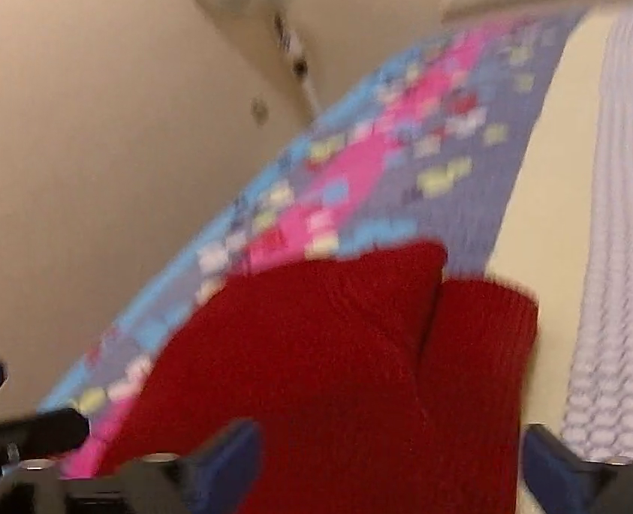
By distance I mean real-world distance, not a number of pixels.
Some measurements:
The distance from pixel (60,154) to pixel (164,65) is 0.54m.
The distance from pixel (24,480) to pixel (120,261) is 1.65m.
The distance from pixel (574,271) to pixel (153,169) is 1.56m.
In camera coordinates, pixel (164,65) has a depth of 1.82m.
Seen from the camera, pixel (75,324) lies at a depth of 1.49m.
Of pixel (24,480) and pixel (574,271), the one sitting further away is pixel (574,271).
Relative to the camera, pixel (120,261) sits at a depth of 1.64m.
